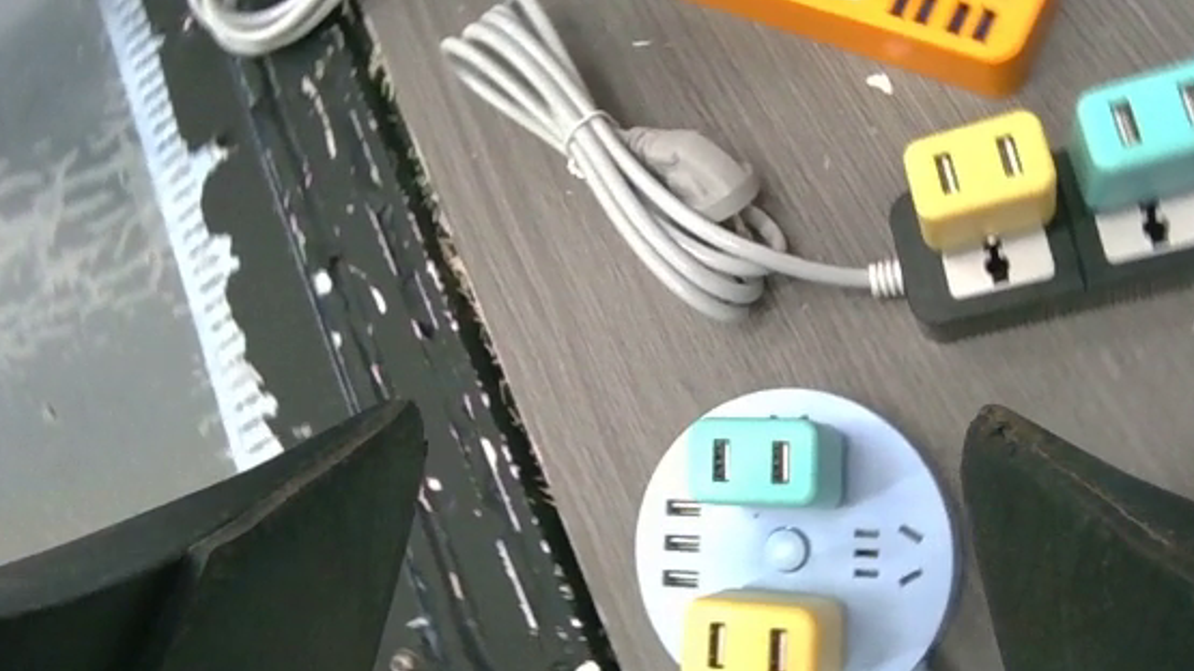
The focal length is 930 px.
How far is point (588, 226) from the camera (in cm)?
39.1
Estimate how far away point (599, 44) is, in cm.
40.8
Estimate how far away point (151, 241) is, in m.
0.464
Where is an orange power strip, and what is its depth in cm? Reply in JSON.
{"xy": [939, 9], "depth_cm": 32.8}
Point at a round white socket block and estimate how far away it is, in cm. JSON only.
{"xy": [863, 553], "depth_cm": 30.0}
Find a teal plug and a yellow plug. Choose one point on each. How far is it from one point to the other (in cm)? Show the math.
Teal plug: at (762, 461), depth ~ 27.0 cm
Yellow plug: at (977, 166), depth ~ 26.6 cm
Difference in the image plane ~ 10.5 cm
Depth difference = 27.0 - 26.6 = 0.4 cm
Distance = sqrt(difference in the image plane**2 + depth difference**2) = sqrt(10.5**2 + 0.4**2) = 10.5 cm
